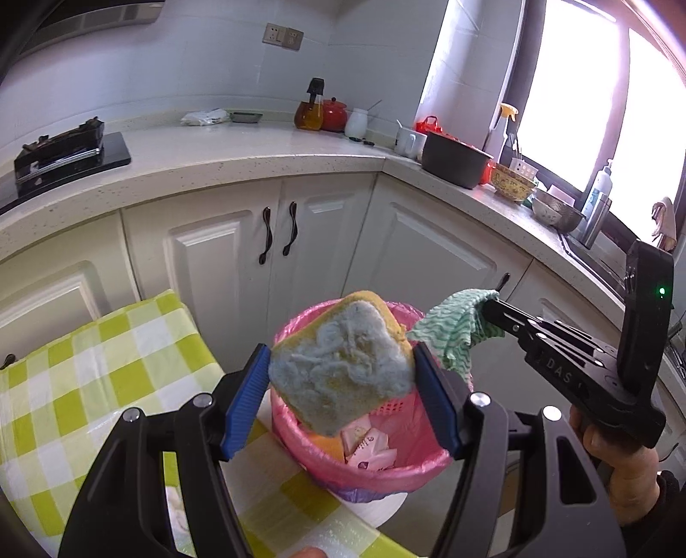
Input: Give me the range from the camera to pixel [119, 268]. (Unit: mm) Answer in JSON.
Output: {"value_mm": 299}
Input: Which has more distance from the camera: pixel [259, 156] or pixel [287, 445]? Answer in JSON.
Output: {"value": "pixel [259, 156]"}
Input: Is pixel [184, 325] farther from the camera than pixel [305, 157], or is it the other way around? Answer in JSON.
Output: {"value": "pixel [305, 157]"}
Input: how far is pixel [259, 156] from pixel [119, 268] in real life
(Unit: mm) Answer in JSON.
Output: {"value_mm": 284}
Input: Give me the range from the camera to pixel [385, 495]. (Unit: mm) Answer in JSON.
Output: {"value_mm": 235}
